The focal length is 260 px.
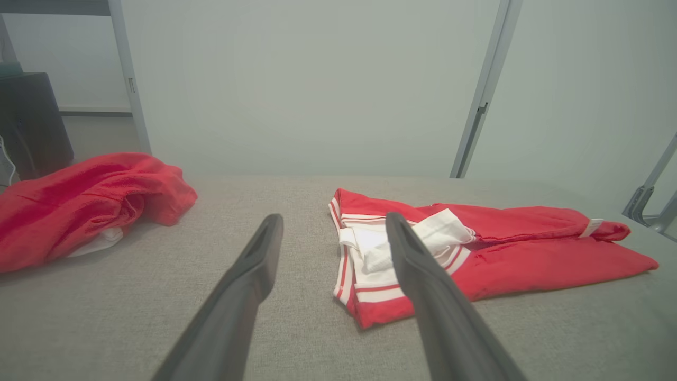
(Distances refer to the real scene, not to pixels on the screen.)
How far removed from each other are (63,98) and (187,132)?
2576mm

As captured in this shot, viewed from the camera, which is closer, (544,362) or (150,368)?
(150,368)

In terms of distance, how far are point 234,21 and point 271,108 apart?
0.691 feet

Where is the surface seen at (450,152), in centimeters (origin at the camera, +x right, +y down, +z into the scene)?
(36.7, -16.5, 84.8)

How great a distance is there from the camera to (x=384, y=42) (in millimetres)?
669

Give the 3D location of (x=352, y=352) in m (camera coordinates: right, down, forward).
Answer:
(0.011, 0.119, 0.206)

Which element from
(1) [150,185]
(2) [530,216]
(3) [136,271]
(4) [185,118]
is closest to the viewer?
(3) [136,271]

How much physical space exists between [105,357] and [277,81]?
65.5 cm

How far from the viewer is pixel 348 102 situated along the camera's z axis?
0.726 m

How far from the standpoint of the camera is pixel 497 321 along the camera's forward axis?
0.781 ft

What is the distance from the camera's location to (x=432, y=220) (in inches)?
10.66

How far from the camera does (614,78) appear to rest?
782mm

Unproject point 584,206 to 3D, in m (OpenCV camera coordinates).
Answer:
(0.490, 0.007, 0.500)

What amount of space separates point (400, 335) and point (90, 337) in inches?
9.74

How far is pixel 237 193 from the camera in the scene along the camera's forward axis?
1.319ft

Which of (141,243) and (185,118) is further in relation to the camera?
(185,118)

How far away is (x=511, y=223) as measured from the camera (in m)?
0.347

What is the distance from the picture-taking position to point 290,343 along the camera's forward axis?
206mm

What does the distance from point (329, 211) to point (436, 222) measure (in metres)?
0.152

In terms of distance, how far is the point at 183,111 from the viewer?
67.6 cm

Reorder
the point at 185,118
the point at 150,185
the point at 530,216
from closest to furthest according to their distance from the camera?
the point at 150,185
the point at 530,216
the point at 185,118

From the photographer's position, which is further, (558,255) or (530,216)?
(530,216)

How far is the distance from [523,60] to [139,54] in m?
1.022
